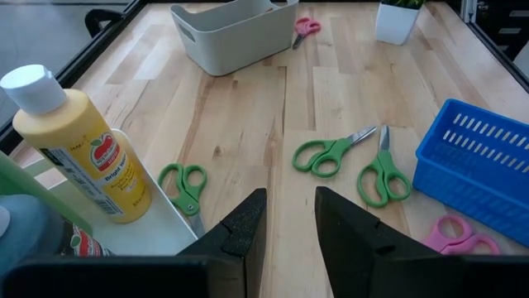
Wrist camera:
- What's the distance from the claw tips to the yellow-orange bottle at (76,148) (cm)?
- 16.9 centimeters.
